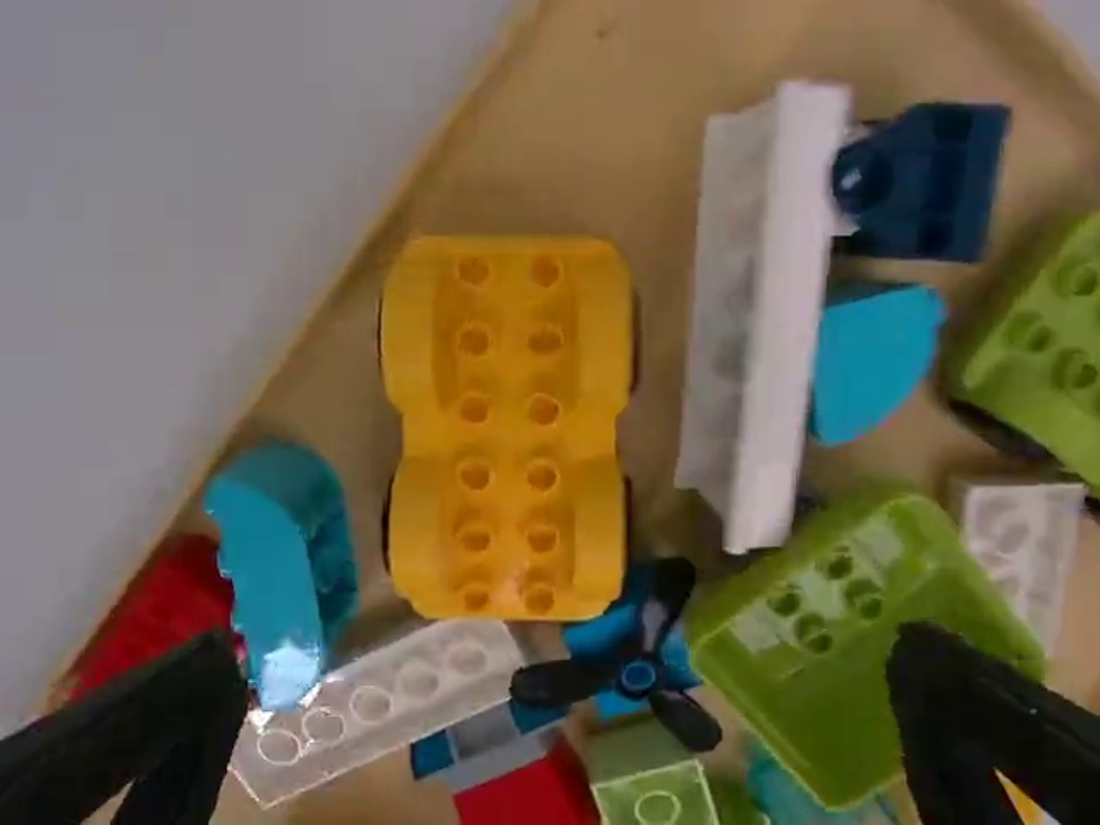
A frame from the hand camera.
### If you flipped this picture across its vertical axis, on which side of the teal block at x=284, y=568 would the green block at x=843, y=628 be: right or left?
left

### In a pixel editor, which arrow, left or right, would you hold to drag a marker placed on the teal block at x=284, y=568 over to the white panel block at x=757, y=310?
right

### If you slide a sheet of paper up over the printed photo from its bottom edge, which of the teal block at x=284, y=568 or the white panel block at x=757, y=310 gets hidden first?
the teal block

